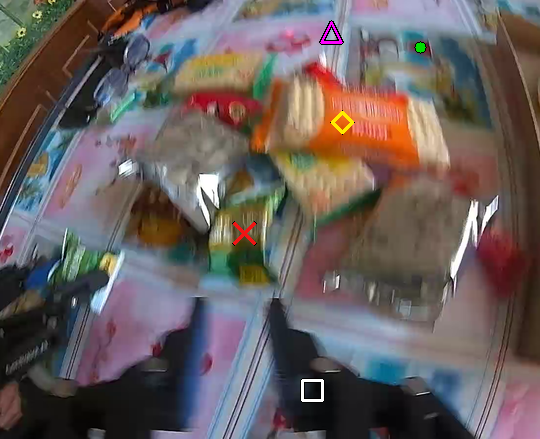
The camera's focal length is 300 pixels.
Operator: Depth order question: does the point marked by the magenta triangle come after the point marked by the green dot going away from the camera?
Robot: yes
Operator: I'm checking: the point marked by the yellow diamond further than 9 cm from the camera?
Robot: yes
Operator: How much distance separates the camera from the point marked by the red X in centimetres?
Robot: 16.9 cm
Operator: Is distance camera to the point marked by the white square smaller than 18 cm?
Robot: yes
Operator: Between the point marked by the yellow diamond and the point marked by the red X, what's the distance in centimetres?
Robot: 8.7 cm
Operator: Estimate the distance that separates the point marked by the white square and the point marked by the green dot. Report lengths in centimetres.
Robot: 29.2 cm
